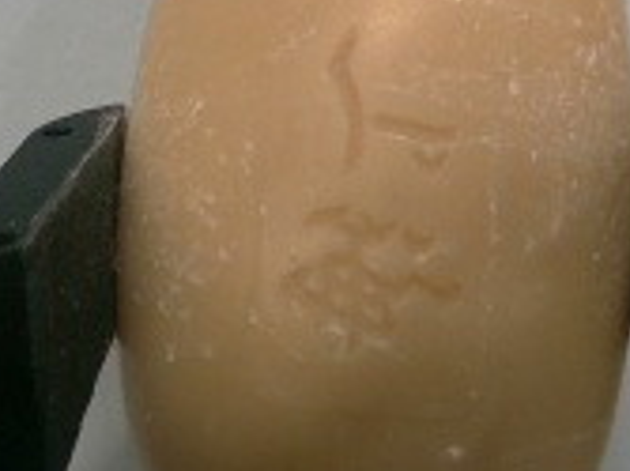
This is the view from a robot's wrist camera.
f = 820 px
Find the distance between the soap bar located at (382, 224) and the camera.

7.9 centimetres.

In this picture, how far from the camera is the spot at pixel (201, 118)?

8.6 centimetres.

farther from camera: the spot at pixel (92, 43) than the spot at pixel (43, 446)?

Yes.

